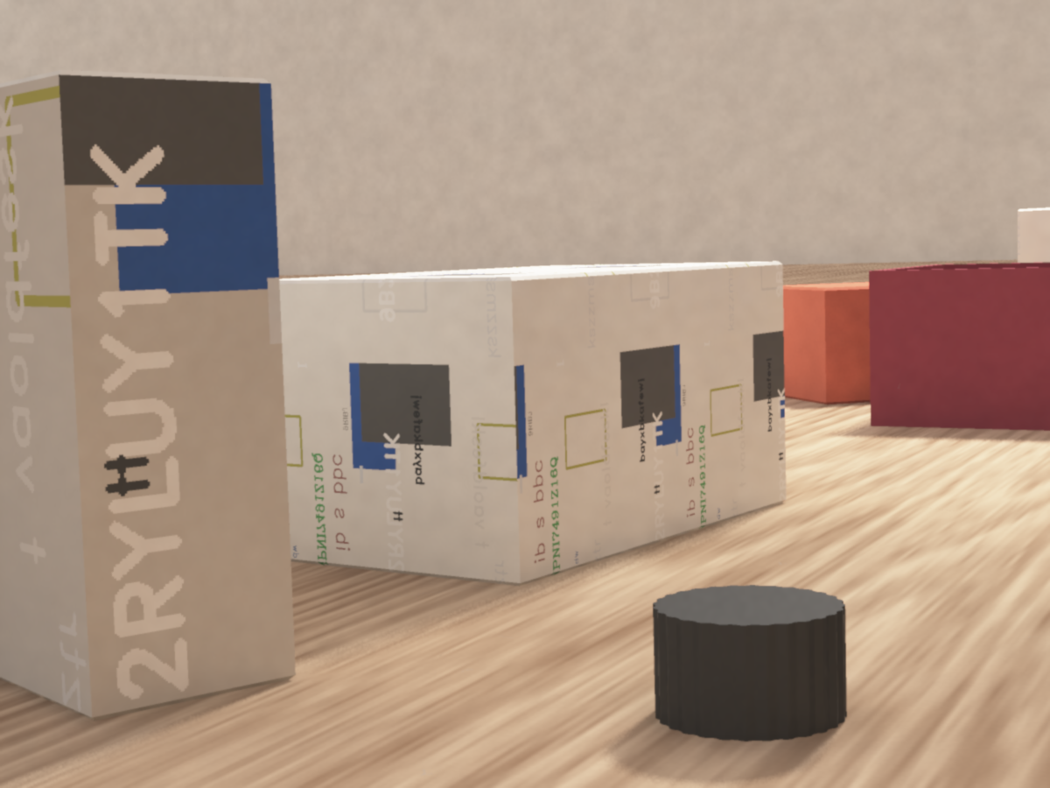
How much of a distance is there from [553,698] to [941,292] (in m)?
0.383

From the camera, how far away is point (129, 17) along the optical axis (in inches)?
194.15

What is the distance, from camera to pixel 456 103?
4.498 m

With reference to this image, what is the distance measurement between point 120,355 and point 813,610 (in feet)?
0.359

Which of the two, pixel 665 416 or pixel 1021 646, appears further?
pixel 665 416

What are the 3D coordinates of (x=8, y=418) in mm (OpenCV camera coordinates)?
(-83, 4, 275)

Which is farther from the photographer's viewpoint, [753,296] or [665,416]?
[753,296]

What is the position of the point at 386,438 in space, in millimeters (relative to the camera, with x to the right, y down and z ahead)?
(-30, 9, 369)

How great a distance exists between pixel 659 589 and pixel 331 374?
8.7 centimetres

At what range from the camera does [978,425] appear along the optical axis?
23.99 inches

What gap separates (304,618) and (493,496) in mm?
49

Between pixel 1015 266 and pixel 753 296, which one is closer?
pixel 753 296

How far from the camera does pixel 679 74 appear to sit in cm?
422.4

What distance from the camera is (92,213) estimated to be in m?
0.256

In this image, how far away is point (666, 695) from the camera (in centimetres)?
24.9

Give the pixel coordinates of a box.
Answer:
(528, 413)

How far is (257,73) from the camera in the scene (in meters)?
4.758

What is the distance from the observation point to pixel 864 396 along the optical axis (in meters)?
0.715
